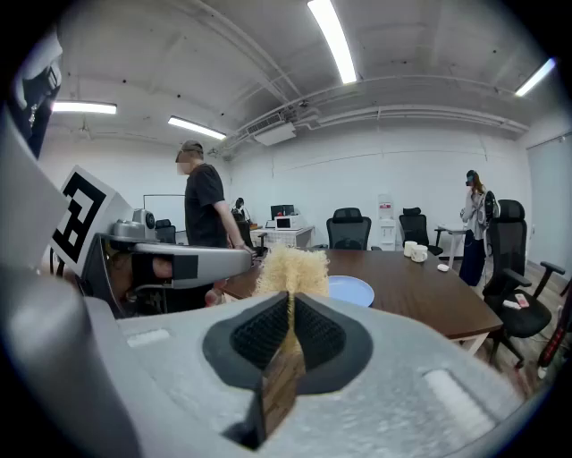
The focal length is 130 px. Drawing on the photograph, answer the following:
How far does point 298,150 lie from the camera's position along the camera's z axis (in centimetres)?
348.1

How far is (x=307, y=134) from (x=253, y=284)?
396.3cm

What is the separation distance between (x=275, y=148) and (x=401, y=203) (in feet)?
12.046

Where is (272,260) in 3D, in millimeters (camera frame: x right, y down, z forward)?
(-14, 37, 137)

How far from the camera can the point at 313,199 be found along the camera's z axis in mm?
3357

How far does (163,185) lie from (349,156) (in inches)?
186.47

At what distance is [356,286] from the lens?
0.550 meters

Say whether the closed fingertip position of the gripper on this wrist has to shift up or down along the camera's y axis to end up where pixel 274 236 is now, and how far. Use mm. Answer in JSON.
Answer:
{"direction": "down", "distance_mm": 161}

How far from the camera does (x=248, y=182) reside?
436.5 centimetres

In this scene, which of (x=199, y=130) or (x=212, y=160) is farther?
(x=212, y=160)

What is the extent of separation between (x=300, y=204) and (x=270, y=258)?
3.458 m

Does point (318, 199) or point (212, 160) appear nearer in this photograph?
point (318, 199)

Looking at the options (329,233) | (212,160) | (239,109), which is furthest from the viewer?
(212,160)

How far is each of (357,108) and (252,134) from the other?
8.548 feet

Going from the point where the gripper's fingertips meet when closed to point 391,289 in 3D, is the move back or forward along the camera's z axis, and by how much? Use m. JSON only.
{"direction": "forward", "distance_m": 0.372}

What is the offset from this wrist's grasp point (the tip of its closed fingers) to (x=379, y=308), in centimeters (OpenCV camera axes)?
(34.5, 24.7, 28.3)

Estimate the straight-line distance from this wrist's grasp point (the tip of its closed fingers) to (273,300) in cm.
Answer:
1.3

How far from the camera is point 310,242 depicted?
3.385 metres

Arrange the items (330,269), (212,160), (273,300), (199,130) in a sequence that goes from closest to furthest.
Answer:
1. (273,300)
2. (330,269)
3. (199,130)
4. (212,160)

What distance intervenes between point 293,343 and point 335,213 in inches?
67.94

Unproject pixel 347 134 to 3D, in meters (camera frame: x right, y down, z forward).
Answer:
(1.536, -2.278, 2.868)

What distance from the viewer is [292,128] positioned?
292.6 centimetres

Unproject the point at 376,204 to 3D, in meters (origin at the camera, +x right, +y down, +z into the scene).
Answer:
(2.002, -0.462, 2.656)

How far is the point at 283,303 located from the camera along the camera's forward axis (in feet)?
0.319

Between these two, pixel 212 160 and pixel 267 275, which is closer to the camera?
pixel 267 275

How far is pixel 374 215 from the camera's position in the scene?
2.681 meters

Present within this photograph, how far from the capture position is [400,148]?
2.313m
